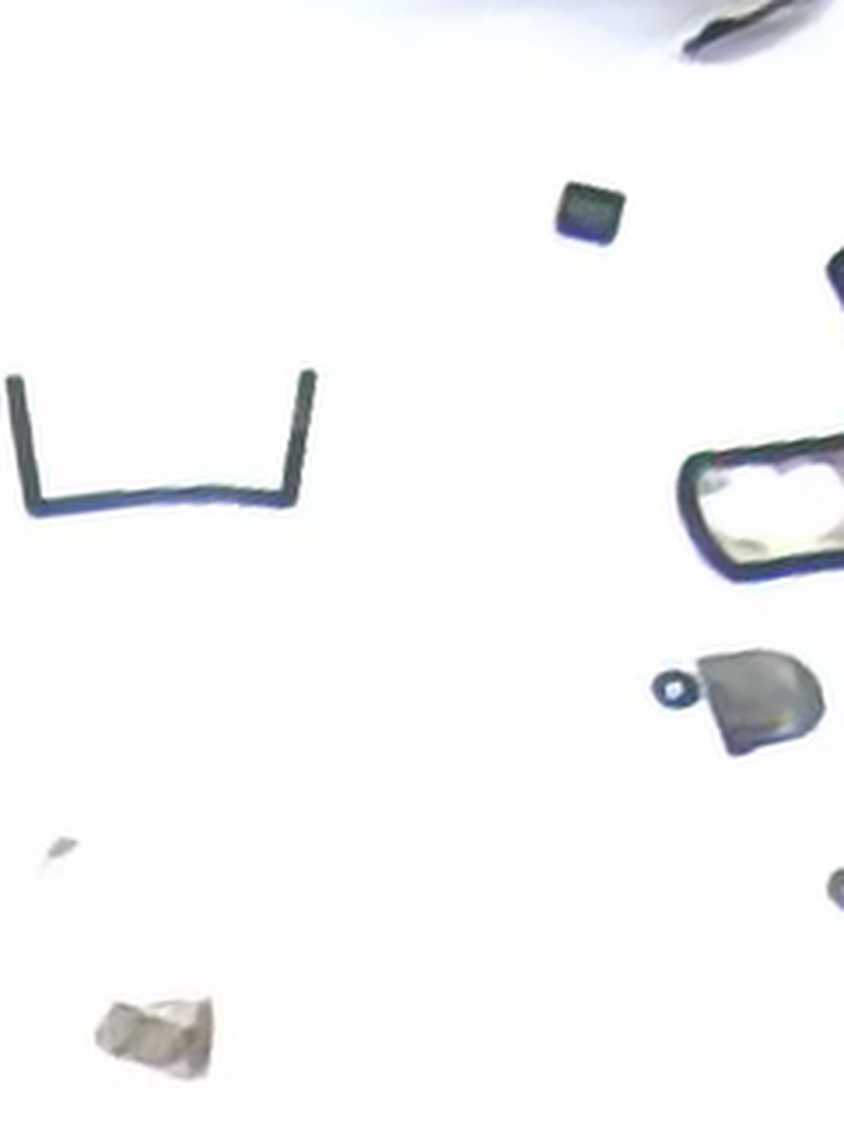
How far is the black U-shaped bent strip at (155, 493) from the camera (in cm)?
24.0
